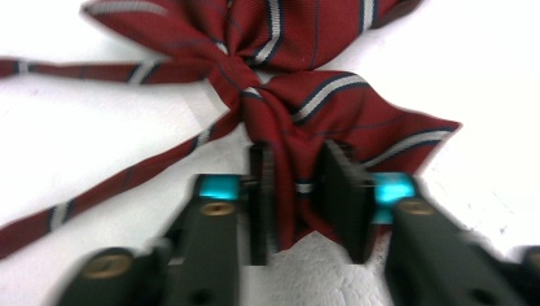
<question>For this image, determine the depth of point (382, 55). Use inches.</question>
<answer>Roughly 5.0 in from the viewpoint.</answer>
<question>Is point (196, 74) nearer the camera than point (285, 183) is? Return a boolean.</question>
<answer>false</answer>
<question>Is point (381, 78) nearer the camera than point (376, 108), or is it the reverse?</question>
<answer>That's point (376, 108).</answer>
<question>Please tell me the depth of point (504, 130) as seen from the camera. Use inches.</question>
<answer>About 4.5 in.</answer>
